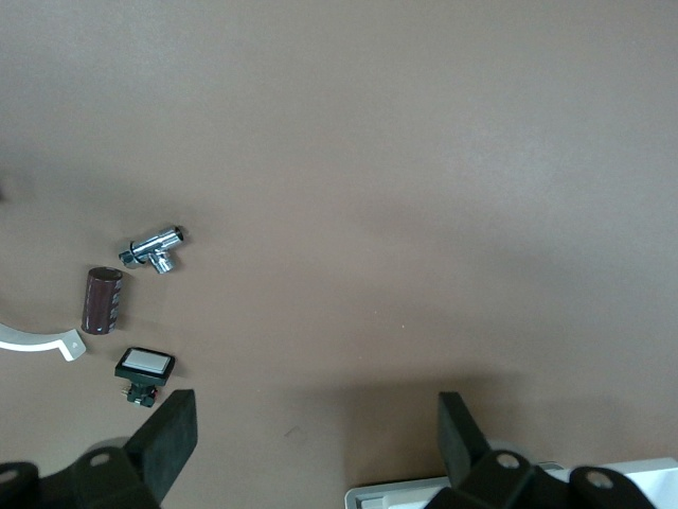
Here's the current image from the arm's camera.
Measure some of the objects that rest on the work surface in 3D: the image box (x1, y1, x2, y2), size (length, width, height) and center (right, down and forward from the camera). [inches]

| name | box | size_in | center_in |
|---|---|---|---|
| chrome metal pipe fitting | [119, 226, 183, 274] | [2.3, 1.5, 0.8] | [-6.8, -0.1, 15.6] |
| brown cylindrical capacitor | [82, 267, 123, 335] | [2.5, 1.2, 1.0] | [-9.1, 1.7, 15.9] |

